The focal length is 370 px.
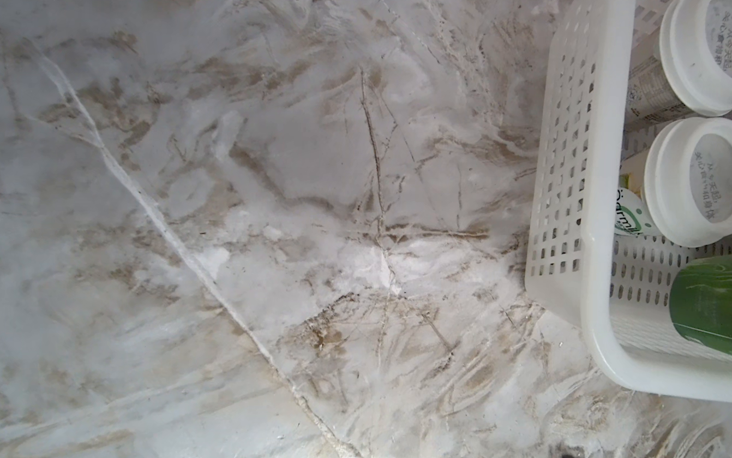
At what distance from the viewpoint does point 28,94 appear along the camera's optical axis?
21.6cm

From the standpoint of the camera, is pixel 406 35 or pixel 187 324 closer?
pixel 187 324

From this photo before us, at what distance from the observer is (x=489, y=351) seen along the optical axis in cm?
25.4

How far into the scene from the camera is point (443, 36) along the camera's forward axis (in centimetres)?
27.0

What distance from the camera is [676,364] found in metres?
0.168

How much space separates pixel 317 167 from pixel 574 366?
236 mm

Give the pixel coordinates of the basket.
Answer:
(578, 159)

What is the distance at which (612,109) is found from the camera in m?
0.168

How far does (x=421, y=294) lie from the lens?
0.249 meters

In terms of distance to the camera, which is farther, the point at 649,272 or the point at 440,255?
the point at 649,272

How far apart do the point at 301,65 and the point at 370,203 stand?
92 mm

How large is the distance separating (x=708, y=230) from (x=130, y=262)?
1.074 ft

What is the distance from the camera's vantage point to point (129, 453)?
0.204 meters

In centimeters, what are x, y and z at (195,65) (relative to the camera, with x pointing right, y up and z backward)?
(-10.0, 8.9, -23.5)

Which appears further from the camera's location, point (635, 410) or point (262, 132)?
point (635, 410)

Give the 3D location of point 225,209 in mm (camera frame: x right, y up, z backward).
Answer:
(-85, 9, -229)

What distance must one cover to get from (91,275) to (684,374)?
313mm

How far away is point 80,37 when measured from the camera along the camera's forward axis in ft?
0.736
